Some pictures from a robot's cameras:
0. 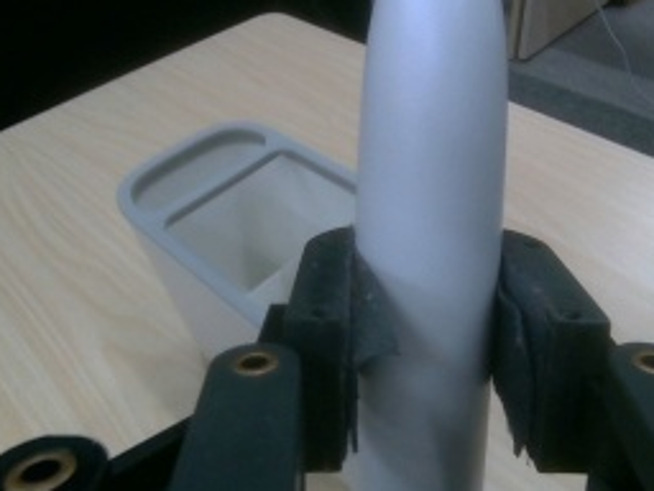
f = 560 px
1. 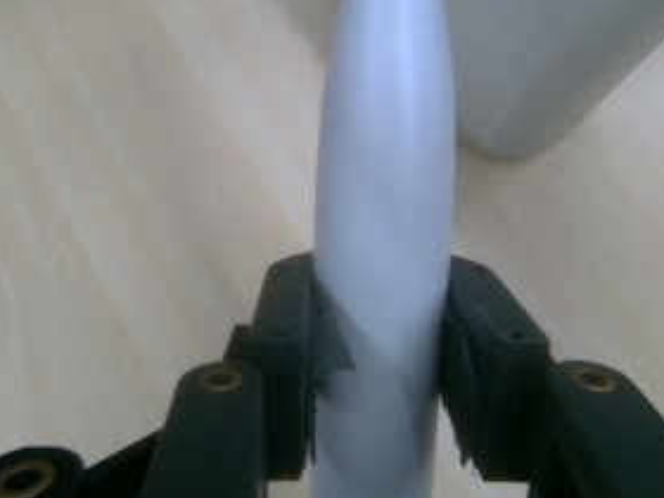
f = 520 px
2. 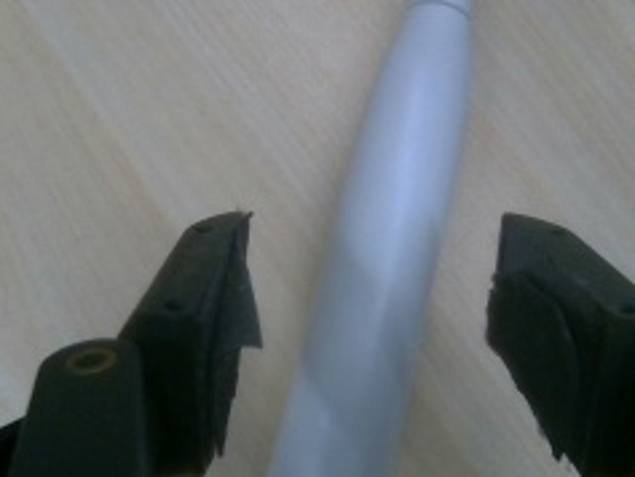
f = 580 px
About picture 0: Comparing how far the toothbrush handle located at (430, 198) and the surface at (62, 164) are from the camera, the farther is the surface at (62, 164).
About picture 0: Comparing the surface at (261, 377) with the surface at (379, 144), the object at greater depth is the surface at (379, 144).
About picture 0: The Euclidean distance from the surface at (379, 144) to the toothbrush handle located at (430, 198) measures 12 millimeters.
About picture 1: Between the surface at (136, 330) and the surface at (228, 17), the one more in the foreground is the surface at (136, 330).
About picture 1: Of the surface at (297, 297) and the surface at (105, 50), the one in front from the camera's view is the surface at (297, 297).
